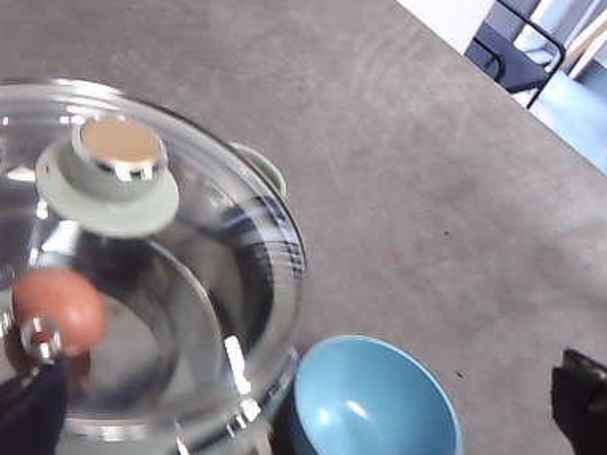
How far is the surface at (117, 120) from me, looking through this camera?
about 36.0 centimetres

How far is the surface at (93, 219) located from the surface at (432, 61)?
about 77.4 centimetres

By what amount is the surface at (547, 170) deeper than the surface at (93, 219)?
about 57.8 centimetres

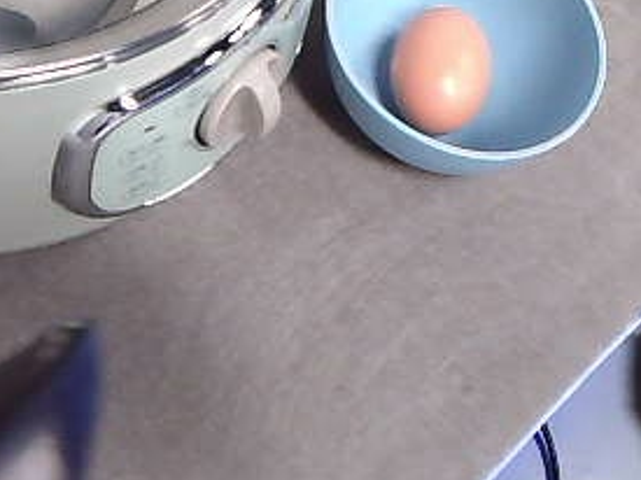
How far is the surface at (38, 474) from me, looking through this camera?
about 11.4 centimetres

How far is the surface at (38, 474) located from the surface at (85, 64)?
about 18.7 centimetres

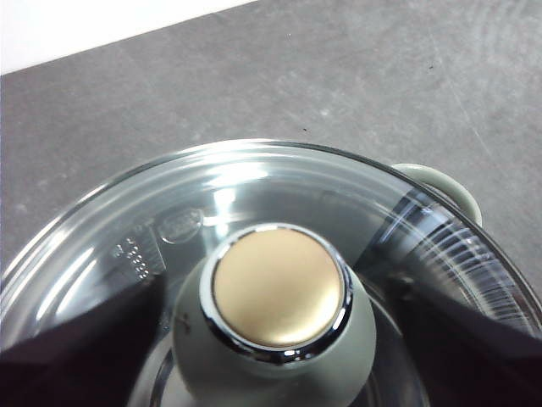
How far is the surface at (169, 296) from me, looking through this camera?
about 21.4 centimetres

How far is the surface at (39, 348) located from the surface at (42, 88)?
about 49.0 centimetres

